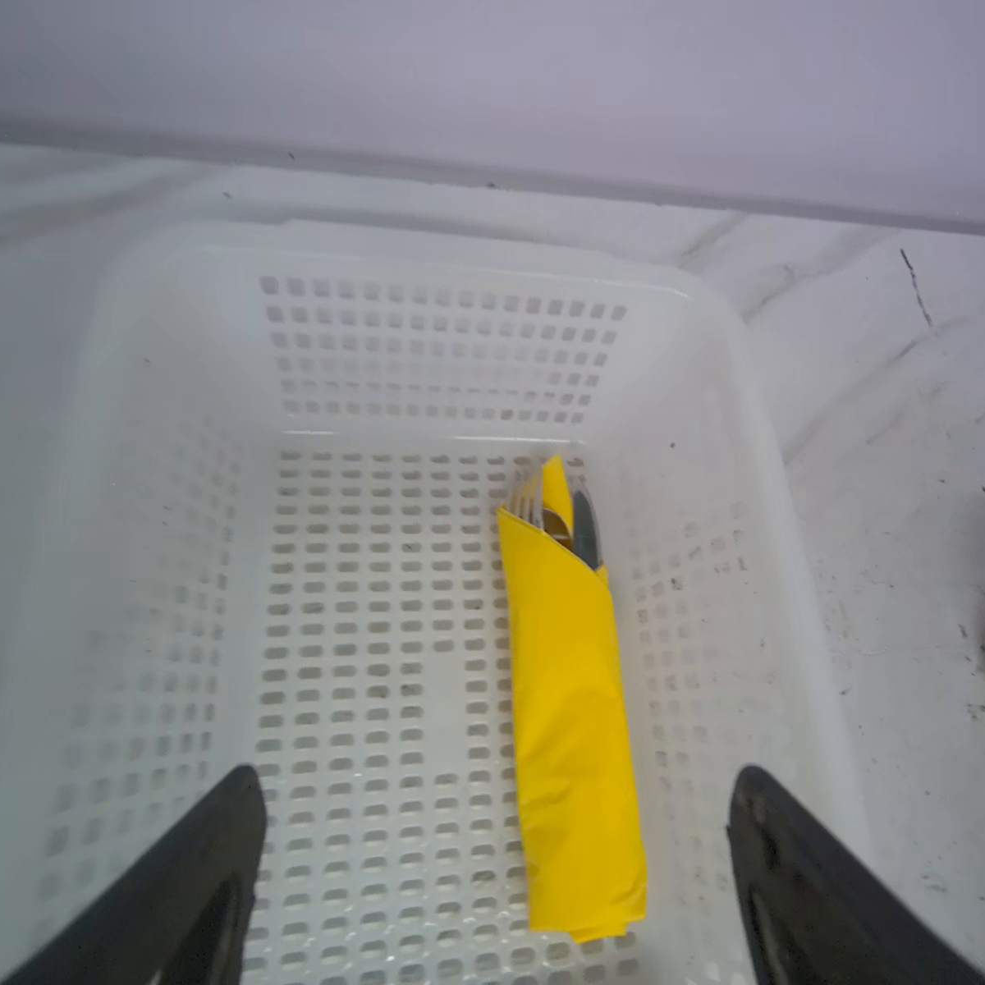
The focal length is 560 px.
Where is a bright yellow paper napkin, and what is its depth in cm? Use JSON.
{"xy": [573, 726], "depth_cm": 26.3}
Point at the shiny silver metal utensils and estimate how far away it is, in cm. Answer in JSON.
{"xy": [583, 533], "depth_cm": 30.7}
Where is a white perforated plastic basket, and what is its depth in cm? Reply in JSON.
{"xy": [437, 357], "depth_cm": 27.3}
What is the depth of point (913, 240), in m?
0.469
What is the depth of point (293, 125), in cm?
36.9
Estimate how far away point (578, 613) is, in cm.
27.8
